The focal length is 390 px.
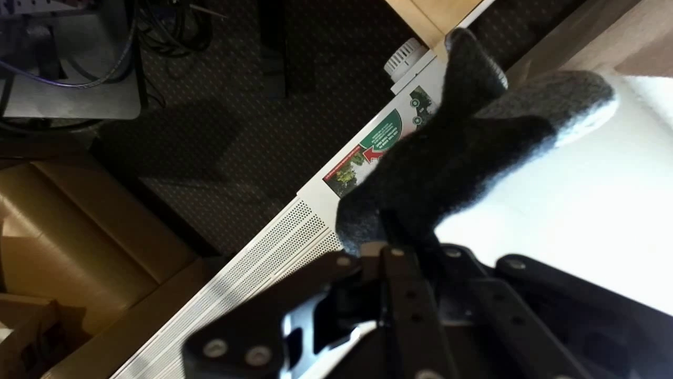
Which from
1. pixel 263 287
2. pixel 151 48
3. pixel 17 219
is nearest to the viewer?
pixel 263 287

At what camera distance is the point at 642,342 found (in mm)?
93

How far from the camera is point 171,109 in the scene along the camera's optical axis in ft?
4.525

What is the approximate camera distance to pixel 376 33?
3.643ft

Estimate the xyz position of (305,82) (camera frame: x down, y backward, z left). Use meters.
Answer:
(-0.342, -1.210, 0.099)

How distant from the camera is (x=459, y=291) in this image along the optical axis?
0.361ft

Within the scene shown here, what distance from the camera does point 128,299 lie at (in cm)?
112.8

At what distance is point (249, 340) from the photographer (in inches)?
3.40

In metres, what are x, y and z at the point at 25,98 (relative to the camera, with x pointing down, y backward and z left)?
(-0.136, -0.567, 0.457)

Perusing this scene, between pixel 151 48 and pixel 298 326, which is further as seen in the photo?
pixel 151 48

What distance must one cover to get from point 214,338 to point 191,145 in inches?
56.01

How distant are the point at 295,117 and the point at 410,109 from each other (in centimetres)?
75.9

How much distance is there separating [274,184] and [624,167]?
111.8 centimetres

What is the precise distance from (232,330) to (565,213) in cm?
37.6

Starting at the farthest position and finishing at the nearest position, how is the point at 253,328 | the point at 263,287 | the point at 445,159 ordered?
1. the point at 263,287
2. the point at 445,159
3. the point at 253,328

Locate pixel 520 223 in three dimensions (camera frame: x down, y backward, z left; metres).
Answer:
(0.032, -0.389, -0.185)

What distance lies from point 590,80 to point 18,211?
1.395 m

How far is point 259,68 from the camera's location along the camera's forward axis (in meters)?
1.237

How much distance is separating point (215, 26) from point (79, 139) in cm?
71.8

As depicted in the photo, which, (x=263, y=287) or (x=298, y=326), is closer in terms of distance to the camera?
(x=298, y=326)

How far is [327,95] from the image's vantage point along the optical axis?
1.203m

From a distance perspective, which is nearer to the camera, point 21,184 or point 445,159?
point 445,159

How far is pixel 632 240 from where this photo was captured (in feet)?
1.196
